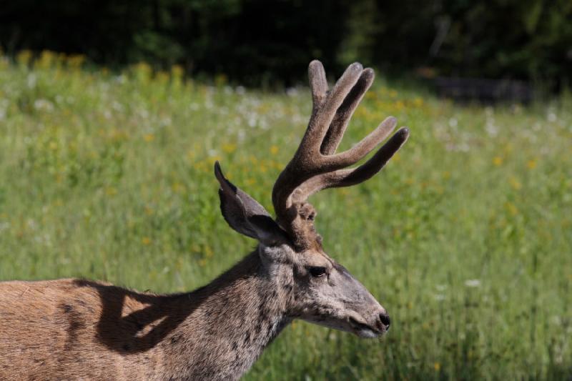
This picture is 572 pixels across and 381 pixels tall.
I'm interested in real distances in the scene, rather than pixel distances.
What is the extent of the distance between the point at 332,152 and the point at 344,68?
25.9 m

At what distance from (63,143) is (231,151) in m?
1.87

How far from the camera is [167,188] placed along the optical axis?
13.6 meters

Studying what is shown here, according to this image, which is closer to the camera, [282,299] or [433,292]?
[282,299]

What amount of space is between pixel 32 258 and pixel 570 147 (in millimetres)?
12777

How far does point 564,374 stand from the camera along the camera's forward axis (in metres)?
9.08

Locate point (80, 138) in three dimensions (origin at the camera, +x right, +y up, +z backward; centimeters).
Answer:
(-206, 52, -1534)

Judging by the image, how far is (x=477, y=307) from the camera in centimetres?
974

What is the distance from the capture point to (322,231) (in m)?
12.2

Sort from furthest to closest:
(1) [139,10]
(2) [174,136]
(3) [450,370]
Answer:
(1) [139,10] > (2) [174,136] > (3) [450,370]

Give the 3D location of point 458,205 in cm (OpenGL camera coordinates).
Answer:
(173, -15, -1534)

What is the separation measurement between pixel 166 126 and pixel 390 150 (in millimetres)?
11365

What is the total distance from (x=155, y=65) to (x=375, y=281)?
21.8m

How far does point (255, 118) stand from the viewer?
19.4 meters

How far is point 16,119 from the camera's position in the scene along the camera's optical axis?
53.1ft

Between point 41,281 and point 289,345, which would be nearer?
point 41,281

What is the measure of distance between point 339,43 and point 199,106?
16.2m

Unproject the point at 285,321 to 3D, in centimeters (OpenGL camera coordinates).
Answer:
(0, -57, -669)

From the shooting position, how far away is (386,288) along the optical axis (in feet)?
34.1

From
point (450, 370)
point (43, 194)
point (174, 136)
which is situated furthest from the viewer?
point (174, 136)

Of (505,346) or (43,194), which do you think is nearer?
(505,346)

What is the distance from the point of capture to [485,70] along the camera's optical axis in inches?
1964

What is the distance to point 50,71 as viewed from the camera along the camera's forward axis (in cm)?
2073
